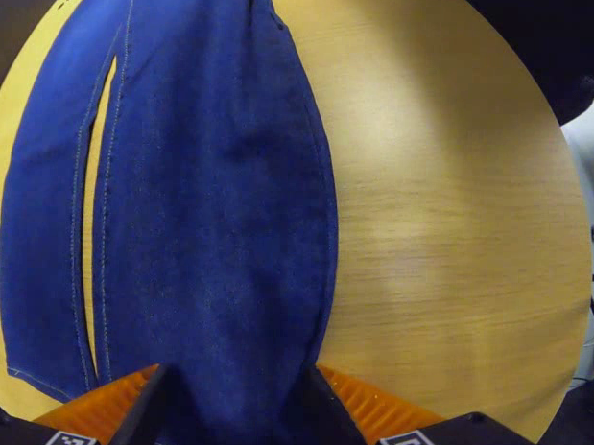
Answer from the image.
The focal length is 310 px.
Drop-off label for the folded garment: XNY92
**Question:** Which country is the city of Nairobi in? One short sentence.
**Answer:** Nairobi is in Kenya.

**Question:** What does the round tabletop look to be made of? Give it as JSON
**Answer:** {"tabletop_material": "wood or wood-look laminate"}

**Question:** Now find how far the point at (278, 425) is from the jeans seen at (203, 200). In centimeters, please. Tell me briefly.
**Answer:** ~12.6 cm

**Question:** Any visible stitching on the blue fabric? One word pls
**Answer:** Yes

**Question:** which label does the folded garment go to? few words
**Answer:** Label XNY92

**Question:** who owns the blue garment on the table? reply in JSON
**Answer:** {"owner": null, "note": "can't tell from the photo"}

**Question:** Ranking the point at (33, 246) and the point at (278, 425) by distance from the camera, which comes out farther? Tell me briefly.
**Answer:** The point at (33, 246) is the more distant one.

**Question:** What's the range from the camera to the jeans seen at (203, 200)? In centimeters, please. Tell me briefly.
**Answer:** Its depth is about 13.7 cm.

